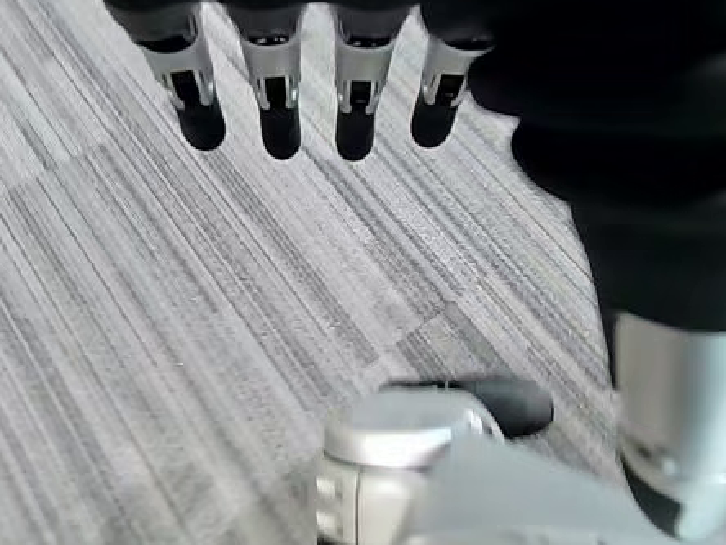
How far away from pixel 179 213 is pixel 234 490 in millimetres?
354

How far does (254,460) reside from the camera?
0.583m

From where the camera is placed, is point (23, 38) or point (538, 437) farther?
point (23, 38)

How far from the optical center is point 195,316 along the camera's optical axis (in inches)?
24.90

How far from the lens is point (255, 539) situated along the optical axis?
1.825 feet

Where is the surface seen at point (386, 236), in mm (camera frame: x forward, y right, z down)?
(694, 31, -49)

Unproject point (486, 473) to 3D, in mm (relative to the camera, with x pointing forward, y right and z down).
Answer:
(277, 65, 107)

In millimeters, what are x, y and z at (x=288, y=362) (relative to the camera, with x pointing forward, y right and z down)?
(624, -92, 110)

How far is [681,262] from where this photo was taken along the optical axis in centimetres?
6.2

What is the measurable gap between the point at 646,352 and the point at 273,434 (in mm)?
567

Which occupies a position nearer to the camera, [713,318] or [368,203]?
[713,318]

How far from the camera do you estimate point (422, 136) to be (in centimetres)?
18.5

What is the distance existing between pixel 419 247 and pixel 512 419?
245mm

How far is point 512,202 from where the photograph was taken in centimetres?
73.2

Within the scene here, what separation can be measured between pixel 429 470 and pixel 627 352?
0.235 metres

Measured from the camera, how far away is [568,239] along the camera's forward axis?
0.718 m

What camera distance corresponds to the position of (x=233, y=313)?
0.639 metres

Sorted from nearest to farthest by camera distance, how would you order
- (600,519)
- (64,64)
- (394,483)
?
(600,519) → (394,483) → (64,64)

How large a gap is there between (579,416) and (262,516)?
0.391 m

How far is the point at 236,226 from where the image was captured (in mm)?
679

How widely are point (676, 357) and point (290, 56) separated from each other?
0.115 m

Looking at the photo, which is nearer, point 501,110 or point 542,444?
point 501,110

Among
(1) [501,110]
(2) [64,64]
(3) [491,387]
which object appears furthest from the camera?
(2) [64,64]
